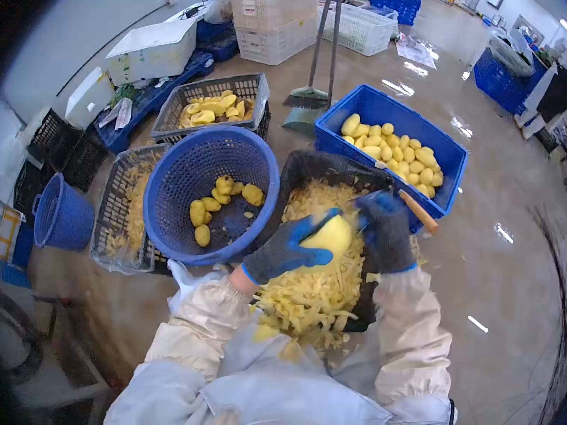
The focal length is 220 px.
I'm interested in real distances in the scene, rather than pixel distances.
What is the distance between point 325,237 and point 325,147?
561mm

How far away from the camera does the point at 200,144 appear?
733 mm

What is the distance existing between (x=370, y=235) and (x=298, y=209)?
458 millimetres

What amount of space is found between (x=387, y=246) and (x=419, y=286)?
0.281ft

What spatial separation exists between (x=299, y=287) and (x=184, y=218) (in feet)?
1.811

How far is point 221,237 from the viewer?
2.993ft

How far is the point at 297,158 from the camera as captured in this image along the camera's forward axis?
0.706 meters

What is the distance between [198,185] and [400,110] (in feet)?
3.194

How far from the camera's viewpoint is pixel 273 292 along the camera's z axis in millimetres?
571

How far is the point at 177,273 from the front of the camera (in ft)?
1.479

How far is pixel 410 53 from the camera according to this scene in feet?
4.815

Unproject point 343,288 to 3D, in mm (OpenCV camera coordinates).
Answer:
(187, 241, 658)

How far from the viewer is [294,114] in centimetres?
115.6

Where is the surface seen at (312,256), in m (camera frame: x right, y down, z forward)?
(0.043, 0.067, 0.328)

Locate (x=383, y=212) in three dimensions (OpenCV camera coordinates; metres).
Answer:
(0.157, -0.002, 0.326)

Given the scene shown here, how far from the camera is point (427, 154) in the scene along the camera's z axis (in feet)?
2.874

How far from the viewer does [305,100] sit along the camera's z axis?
105.9 centimetres

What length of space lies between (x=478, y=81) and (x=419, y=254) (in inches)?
84.87
